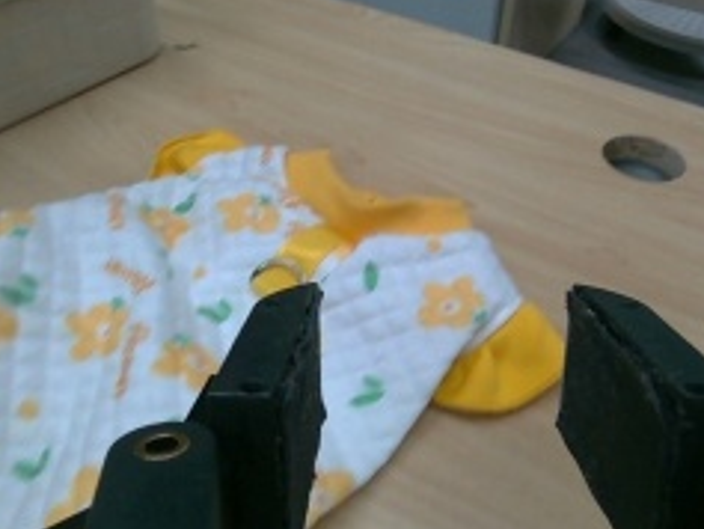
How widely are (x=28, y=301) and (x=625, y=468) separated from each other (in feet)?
0.788

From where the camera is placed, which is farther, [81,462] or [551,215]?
[551,215]

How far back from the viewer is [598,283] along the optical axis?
0.303m

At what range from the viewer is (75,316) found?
25.9 cm

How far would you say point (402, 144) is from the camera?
1.280 ft

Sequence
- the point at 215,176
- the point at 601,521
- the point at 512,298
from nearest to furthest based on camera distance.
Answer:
the point at 601,521
the point at 512,298
the point at 215,176

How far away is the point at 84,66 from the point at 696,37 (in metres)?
1.620

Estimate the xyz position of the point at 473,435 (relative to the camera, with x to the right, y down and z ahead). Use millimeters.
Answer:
(47, 66, 243)

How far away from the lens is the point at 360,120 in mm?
411

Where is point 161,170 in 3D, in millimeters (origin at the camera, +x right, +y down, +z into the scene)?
(-102, -50, 357)

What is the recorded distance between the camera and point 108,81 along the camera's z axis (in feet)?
1.466

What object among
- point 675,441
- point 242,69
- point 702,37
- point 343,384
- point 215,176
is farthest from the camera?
point 702,37

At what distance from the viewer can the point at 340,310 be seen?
268mm

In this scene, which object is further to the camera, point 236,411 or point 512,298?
point 512,298

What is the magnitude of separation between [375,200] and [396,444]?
0.119 m

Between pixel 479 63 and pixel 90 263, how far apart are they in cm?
31.4

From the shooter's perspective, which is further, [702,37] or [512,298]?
[702,37]

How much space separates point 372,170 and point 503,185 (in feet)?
0.243

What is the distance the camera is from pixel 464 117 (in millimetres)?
413

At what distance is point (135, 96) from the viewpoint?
1.418 ft

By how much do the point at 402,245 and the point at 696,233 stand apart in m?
0.166

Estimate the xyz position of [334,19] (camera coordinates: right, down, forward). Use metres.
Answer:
(-0.013, -0.195, 0.524)

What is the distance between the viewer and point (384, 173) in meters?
0.368
